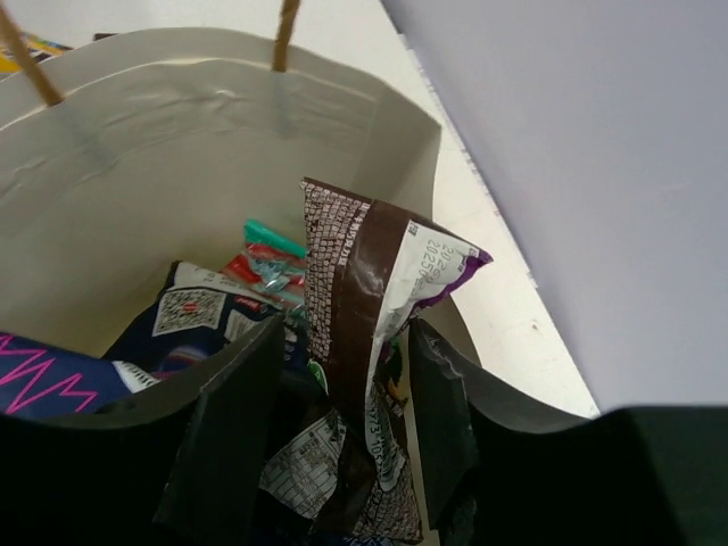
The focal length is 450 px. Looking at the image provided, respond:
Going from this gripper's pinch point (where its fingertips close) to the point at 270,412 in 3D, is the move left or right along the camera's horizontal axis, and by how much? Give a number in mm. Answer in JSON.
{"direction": "left", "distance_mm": 21}

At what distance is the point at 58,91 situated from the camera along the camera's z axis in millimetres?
134

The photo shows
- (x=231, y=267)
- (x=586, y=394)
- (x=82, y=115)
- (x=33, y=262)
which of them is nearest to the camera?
(x=82, y=115)

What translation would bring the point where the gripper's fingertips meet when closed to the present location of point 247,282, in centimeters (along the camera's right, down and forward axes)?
(-6.6, -1.5, 12.6)

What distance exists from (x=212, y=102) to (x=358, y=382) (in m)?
0.121

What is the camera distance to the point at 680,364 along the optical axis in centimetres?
35.3

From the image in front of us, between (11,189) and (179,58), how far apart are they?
70 mm

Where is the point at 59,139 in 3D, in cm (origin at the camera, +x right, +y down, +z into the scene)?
(-10.1, -4.7, 14.6)

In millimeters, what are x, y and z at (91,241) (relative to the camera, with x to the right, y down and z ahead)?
(-121, -17, 195)

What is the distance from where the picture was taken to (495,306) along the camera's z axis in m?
0.441

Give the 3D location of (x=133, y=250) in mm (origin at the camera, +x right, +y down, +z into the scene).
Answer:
(-118, -15, 225)

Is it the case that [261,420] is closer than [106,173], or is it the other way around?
[261,420]

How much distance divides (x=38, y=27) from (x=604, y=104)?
487 mm

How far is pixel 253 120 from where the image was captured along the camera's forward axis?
0.182m

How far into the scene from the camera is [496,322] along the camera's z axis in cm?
43.7

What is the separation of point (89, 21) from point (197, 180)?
1.083ft

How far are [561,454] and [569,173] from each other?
0.388m

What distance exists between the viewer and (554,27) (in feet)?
1.118

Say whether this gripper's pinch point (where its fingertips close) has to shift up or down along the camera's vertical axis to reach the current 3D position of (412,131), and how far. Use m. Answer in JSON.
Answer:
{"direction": "up", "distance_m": 0.071}

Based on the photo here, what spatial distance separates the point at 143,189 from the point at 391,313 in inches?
5.64

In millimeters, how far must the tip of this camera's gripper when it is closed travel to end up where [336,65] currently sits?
89

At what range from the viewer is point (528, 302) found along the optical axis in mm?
452

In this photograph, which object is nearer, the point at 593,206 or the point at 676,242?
the point at 676,242

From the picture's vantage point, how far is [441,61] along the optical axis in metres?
0.471

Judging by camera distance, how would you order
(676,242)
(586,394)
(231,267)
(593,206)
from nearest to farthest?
(231,267) < (676,242) < (593,206) < (586,394)

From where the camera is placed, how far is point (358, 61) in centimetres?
47.2

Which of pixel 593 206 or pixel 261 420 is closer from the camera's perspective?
pixel 261 420
